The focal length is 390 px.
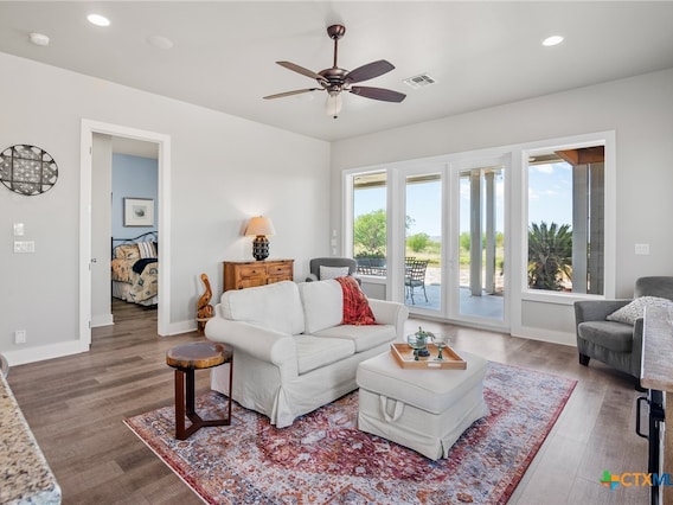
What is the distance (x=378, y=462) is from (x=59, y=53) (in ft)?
14.3

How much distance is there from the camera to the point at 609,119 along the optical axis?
4415 mm

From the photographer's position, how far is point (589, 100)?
4.53 m

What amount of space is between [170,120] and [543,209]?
4821 mm

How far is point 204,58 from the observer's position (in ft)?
12.1

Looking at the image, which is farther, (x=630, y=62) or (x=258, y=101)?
(x=258, y=101)

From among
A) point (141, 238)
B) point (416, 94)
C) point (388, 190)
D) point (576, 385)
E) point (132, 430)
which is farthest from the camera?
point (141, 238)

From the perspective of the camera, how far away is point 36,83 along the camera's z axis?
373 cm

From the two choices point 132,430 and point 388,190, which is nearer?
point 132,430

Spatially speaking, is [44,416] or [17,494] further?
[44,416]

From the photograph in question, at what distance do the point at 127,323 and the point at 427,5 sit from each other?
528cm

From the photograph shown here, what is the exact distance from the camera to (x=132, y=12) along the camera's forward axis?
291 cm

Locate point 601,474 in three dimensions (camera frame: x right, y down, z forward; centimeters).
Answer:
(142, 119, 216)

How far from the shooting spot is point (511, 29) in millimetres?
3254

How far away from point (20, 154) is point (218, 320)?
2.70m

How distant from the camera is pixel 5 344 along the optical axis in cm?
361

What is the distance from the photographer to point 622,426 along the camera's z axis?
2687 mm

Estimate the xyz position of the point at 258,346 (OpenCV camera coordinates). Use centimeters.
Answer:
(-52, 62, 256)

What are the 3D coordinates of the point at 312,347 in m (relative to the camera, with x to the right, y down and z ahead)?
(-0.18, 0.71, 2.90)

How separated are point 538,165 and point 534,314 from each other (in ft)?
6.18

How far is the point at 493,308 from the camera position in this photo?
18.0 ft

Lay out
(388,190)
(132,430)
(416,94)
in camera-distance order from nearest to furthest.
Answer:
1. (132,430)
2. (416,94)
3. (388,190)

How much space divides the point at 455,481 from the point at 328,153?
5.98 m
